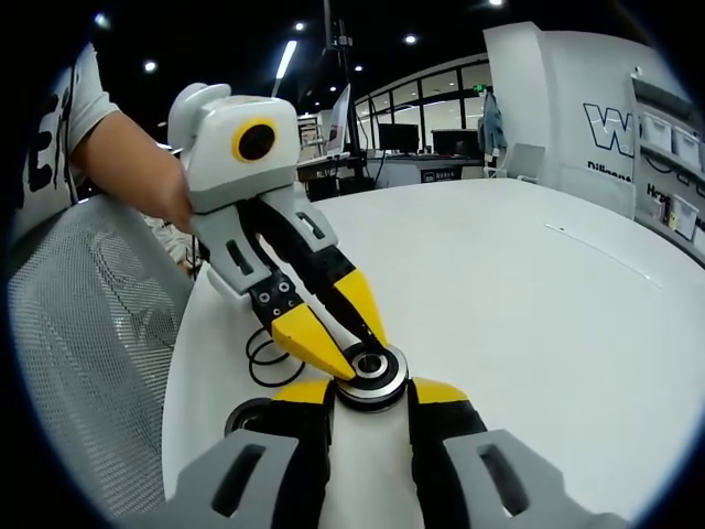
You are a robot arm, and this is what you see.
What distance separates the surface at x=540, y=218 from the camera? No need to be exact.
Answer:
It's about 38 centimetres away.
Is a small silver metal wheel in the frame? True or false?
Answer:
true
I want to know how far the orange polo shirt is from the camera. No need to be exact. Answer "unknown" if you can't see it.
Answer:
unknown
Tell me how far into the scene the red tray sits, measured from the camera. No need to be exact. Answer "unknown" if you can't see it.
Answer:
unknown
